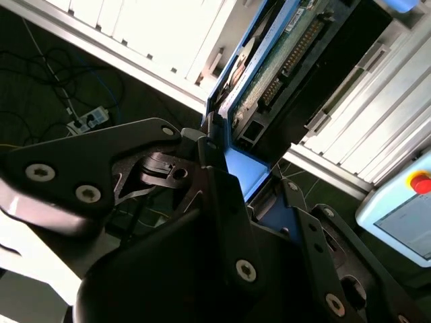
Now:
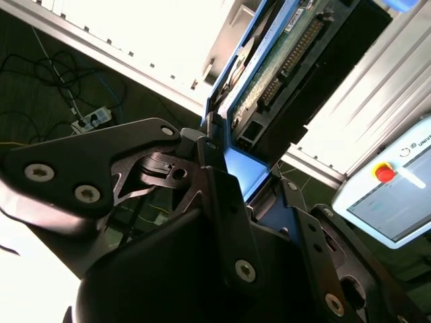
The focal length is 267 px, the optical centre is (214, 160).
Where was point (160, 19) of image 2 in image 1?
[159, 0]
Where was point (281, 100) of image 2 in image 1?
moved
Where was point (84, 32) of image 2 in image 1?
[68, 17]
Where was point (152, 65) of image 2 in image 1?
[150, 56]
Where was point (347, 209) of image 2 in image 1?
[374, 223]
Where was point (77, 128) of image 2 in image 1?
[72, 129]
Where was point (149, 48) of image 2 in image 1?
[146, 36]
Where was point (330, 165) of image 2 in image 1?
[355, 173]
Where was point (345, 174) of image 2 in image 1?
[372, 183]
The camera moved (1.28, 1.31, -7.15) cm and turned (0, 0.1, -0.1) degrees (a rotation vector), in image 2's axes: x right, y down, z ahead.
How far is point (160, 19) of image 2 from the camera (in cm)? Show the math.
In image 1: (159, 0)
Lens distortion: small
Corrected for the turn = (159, 0) rotated by (0, -0.1, 0.1) degrees = (159, 0)
Disparity in y = 0 − 19 = -19 px
Pixels from centre = 0 − 160 = -160 px
Depth = (focal length × move down − pixels from centre × move ahead) / disparity = (267 × 1.31 − (-160) × (-7.15)) / (-19) = (349.77 − 1144) / (-19) = -794.23 / (-19) = 41.8 cm
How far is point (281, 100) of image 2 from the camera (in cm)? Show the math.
In image 1: it moved, so can't triangulate
Estimated depth ≈ 12.4 cm
